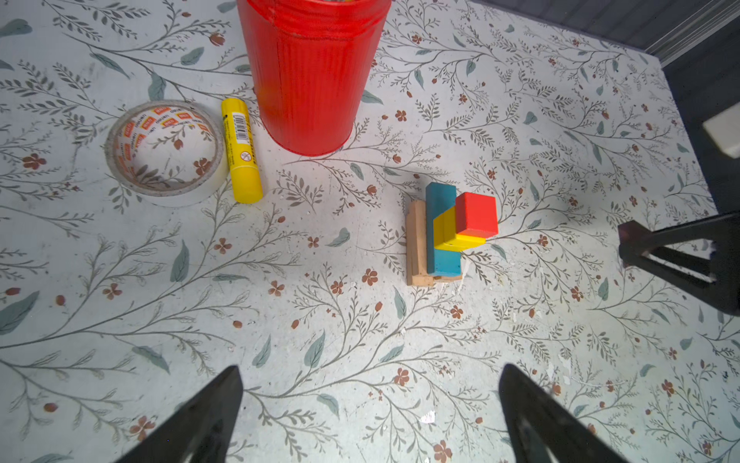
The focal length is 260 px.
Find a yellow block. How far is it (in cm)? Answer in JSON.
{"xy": [451, 230], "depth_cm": 22.8}
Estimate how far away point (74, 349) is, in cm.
20.1
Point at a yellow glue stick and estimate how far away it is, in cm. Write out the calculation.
Pixel: (242, 150)
Edges: (232, 98), (249, 203)
Span in pixels = sqrt((249 - 232)^2 + (203 - 98)^2) = 106 px
Physical span ≈ 10.2 cm
Distance from the camera = focal length * physical span / span in pixels = 260 * 10.2 / 106 = 25.0 cm
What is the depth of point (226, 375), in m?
0.087
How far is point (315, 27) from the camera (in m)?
0.165
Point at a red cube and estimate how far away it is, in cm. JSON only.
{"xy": [476, 214], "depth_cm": 21.0}
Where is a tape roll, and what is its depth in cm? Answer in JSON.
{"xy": [166, 152], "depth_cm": 25.4}
